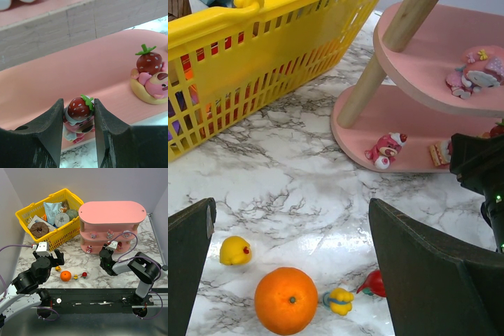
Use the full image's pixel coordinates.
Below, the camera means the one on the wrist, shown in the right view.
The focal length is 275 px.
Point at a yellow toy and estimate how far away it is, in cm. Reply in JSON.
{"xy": [236, 251], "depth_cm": 32.6}
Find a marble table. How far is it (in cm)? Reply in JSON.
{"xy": [288, 174], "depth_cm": 43.9}
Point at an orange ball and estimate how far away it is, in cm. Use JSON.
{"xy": [285, 300], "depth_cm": 30.2}
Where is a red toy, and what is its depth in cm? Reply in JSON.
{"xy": [374, 283], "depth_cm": 36.0}
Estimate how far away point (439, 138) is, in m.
0.505
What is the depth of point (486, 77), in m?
0.274
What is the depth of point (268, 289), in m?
0.310
